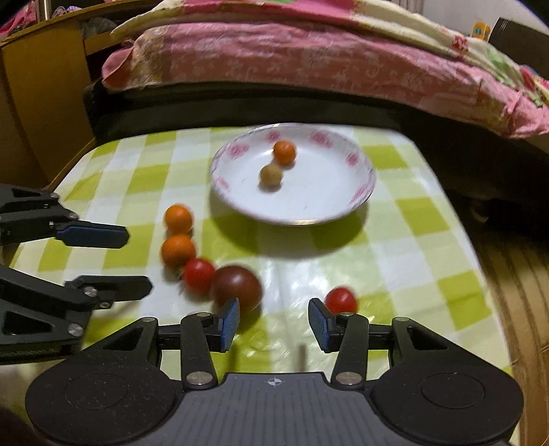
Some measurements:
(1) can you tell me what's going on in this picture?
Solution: a black gripper is reaching over a table with a checked cloth, where several small round fruits sit around a flower-patterned dish with two more in it.
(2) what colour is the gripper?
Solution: the gripper is black.
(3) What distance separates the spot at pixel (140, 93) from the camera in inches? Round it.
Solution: About 14 in
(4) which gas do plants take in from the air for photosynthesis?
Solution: carbon dioxide
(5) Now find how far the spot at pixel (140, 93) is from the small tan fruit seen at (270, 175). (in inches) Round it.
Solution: About 12 in
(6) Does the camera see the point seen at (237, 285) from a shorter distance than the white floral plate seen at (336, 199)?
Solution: Yes
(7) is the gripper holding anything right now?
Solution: no, nothing
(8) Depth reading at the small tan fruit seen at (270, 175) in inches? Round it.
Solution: About 11 in
